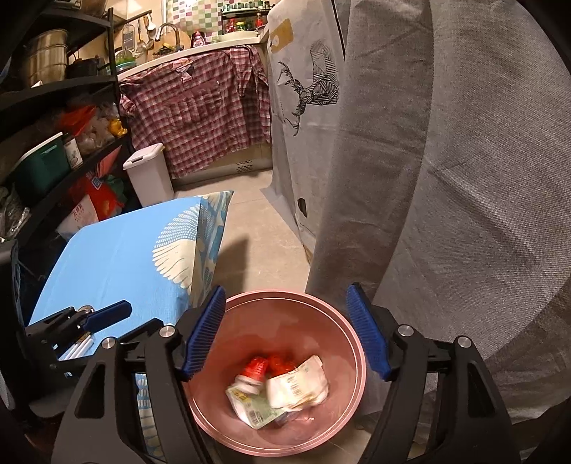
Locate the pink basin with one point. Don't guess: give 'None' if it isn't shown.
column 228, row 414
